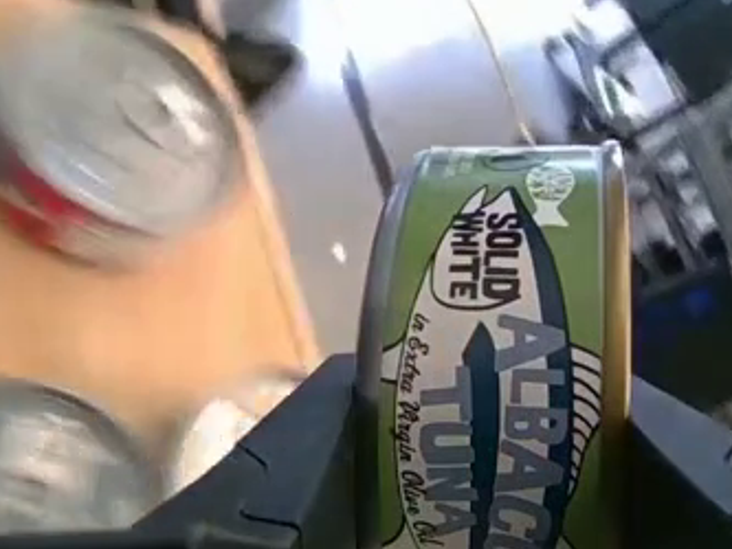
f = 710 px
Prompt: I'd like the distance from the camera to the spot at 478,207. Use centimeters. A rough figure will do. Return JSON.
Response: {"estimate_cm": 9}

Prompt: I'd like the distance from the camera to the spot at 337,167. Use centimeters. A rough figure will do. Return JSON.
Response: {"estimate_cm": 189}

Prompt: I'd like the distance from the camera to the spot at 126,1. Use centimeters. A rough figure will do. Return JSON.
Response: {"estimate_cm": 36}

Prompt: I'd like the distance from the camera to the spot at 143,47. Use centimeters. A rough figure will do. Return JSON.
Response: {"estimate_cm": 26}

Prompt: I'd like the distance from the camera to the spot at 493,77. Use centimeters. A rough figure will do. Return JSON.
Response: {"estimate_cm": 280}

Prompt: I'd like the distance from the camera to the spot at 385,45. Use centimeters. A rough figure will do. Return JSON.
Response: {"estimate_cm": 231}

